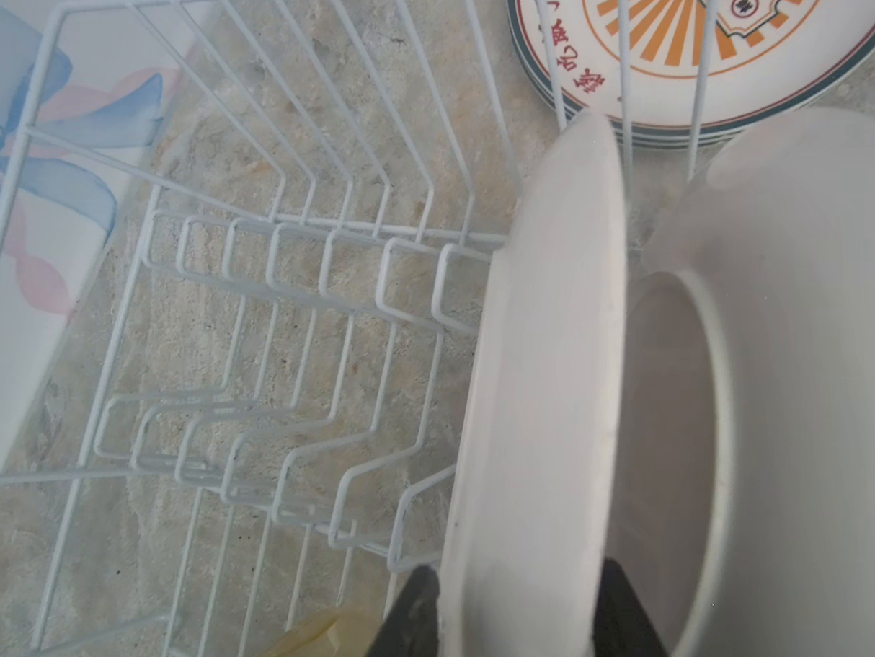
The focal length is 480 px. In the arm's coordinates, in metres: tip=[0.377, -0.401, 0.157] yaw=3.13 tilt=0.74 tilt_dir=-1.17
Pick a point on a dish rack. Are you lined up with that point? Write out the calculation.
Dish rack: at (400, 300)
Where the gripper would land if lowered straight down: (503, 594)
Error right in the image: about -0.109 m
Error up in the image: about 0.093 m
Image right, in the arm's axes = (cos(yaw), sin(yaw)) = (cos(3.13), sin(3.13)) = (-1.000, 0.012)
Image up, in the arm's axes = (-sin(yaw), cos(yaw)) = (-0.012, -1.000)
Move = error right * image right + error up * image up = -0.109 * (-1.000, 0.012) + 0.093 * (-0.012, -1.000) = (0.108, -0.094) m
Target = tip + move = (0.377, -0.401) + (0.108, -0.094) = (0.485, -0.495) m
Length of the move = sqrt(0.108^2 + (-0.094)^2) = 0.143 m
Lined up (within 0.02 m)? 0.143 >= 0.02, so no
